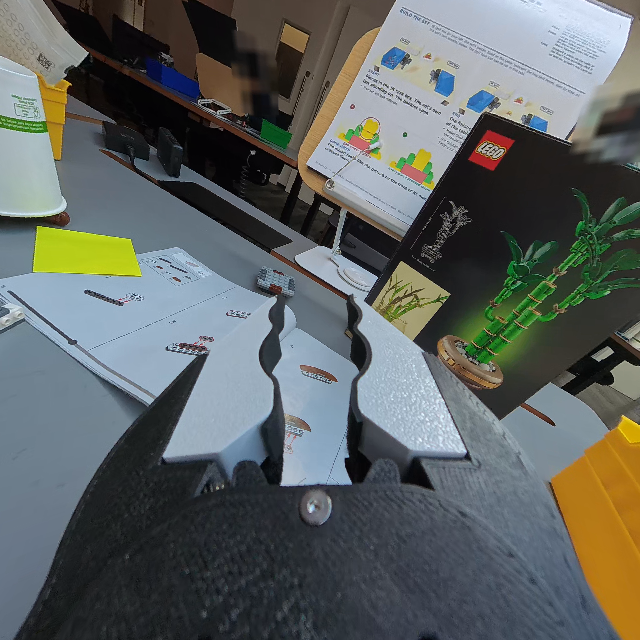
* **camera depth of the point at <571, 337>:** 23 centimetres
* **the point at <331, 76> camera depth:** 383 centimetres
* **the point at <258, 125> depth from viewpoint:** 205 centimetres
* **the point at <331, 76> distance from the point at <258, 125>:** 274 centimetres
* **est. distance the point at <571, 337> to the point at <427, 480>:** 26 centimetres
* **estimated depth of the point at <427, 480>:** 6 centimetres
